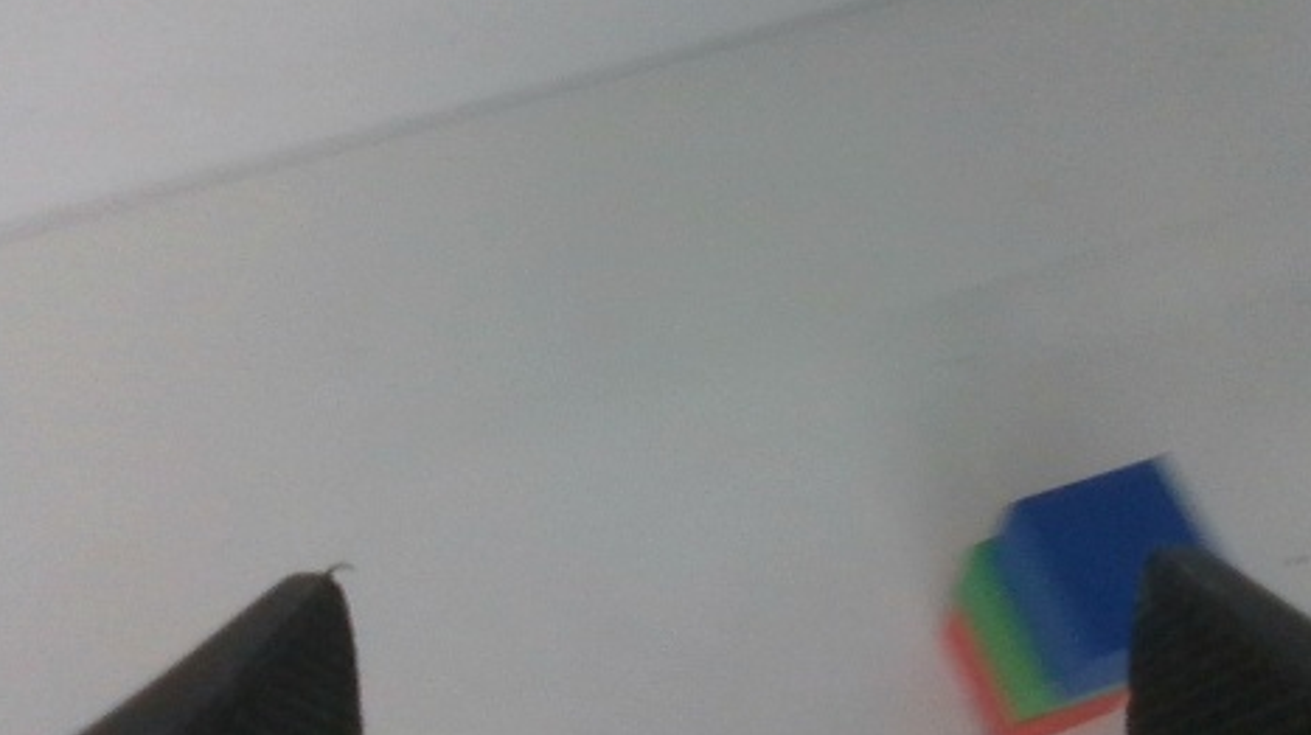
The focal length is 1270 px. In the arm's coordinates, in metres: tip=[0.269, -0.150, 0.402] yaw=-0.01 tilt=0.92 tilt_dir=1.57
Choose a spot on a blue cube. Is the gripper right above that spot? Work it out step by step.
Blue cube: pixel (1082, 534)
Where the gripper would land: below the image
Offset right in the image ~ 0.109 m
Offset up in the image ~ 0.116 m
Image right, in the arm's axes = (cos(yaw), sin(yaw)) = (cos(-0.01), sin(-0.01)) = (1.000, -0.010)
Image up, in the arm's axes = (-sin(yaw), cos(yaw)) = (0.010, 1.000)
Move = offset right * image right + offset up * image up = 0.109 * (1.000, -0.010) + 0.116 * (0.010, 1.000) = (0.110, 0.115) m
Target = tip + move = (0.269, -0.150) + (0.110, 0.115) = (0.379, -0.035) m
Distance to move = sqrt(0.110**2 + 0.115**2) = 0.159 m
Lined up (within 0.02 m)? 0.159 >= 0.02, so no
